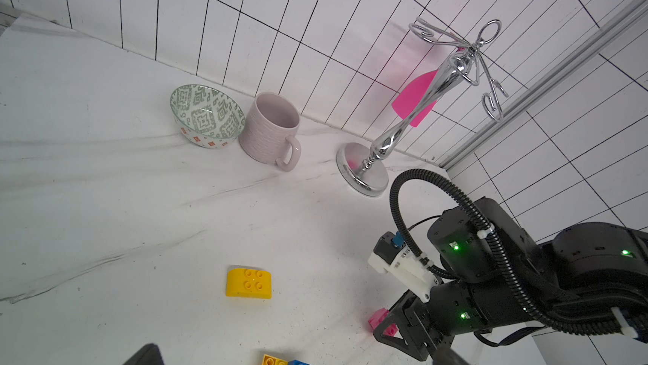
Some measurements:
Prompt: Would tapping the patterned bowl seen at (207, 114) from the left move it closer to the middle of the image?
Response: yes

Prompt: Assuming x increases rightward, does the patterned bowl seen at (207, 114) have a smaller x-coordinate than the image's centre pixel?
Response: yes

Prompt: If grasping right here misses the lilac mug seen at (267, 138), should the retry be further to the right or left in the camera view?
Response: left

